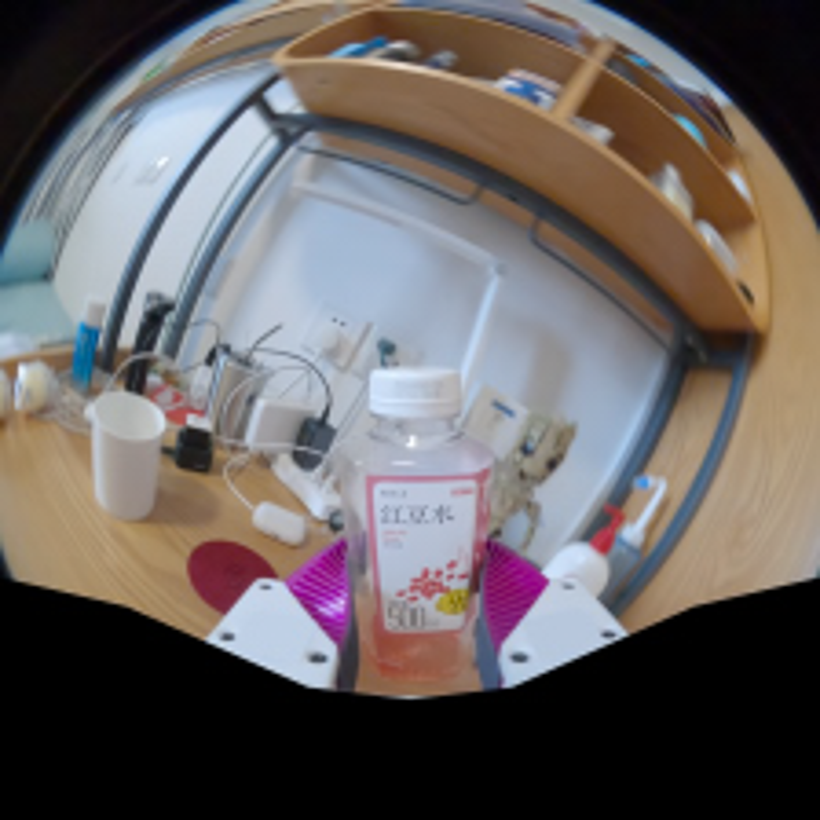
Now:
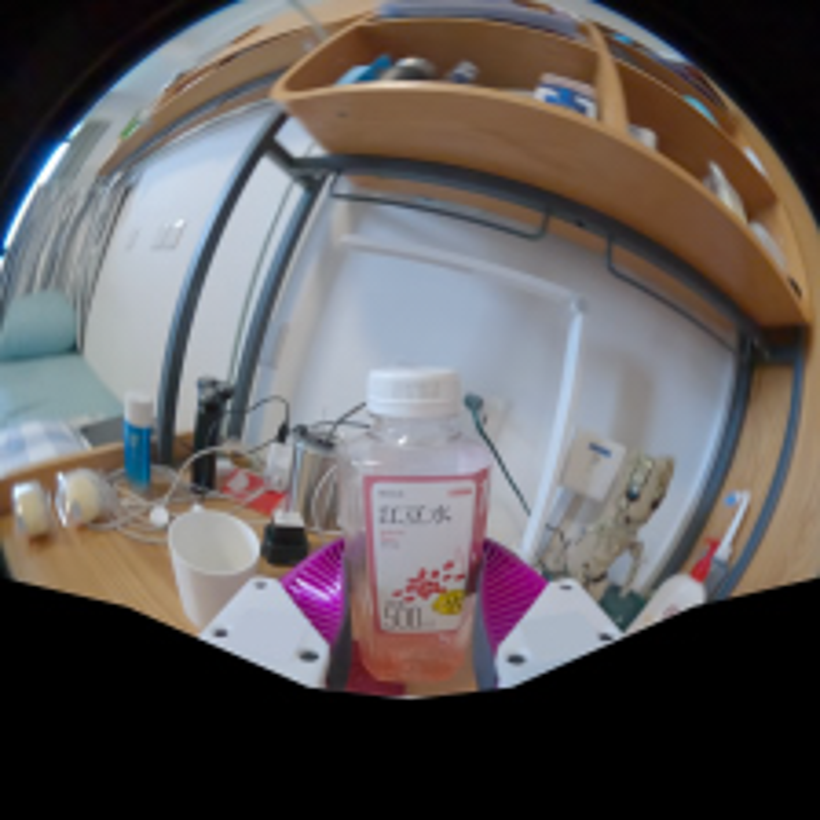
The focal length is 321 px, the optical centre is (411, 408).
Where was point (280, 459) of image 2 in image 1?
[204, 379]
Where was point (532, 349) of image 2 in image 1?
[451, 306]
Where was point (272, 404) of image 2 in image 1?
[207, 328]
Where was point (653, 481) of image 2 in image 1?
[550, 439]
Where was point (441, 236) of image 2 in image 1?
[387, 196]
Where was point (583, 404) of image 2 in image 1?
[494, 365]
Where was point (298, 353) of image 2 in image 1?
[238, 284]
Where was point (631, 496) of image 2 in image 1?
[526, 450]
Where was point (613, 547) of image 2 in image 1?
[506, 502]
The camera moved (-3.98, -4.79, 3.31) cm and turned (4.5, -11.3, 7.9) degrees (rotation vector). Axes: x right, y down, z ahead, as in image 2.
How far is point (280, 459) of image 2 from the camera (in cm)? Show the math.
Match in image 1: (204, 379)
Lens distortion: too large to triangulate
Depth by eye: about 45.2 cm
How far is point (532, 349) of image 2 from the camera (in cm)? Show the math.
Match in image 1: (451, 306)
Lens distortion: too large to triangulate
Depth by eye: about 43.0 cm
